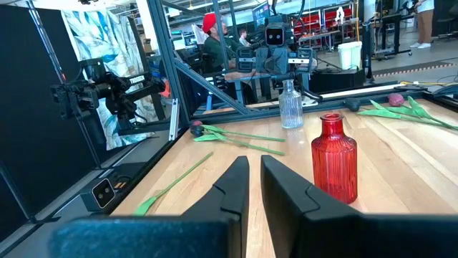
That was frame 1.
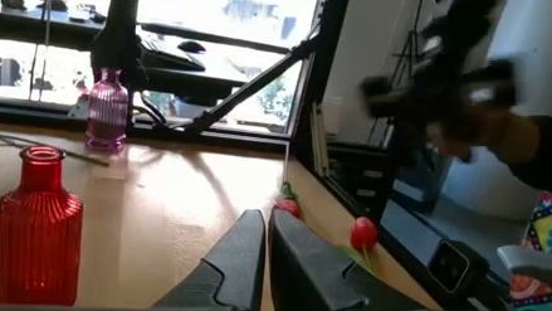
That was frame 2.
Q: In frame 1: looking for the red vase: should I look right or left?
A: Right.
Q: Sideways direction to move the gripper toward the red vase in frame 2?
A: Left.
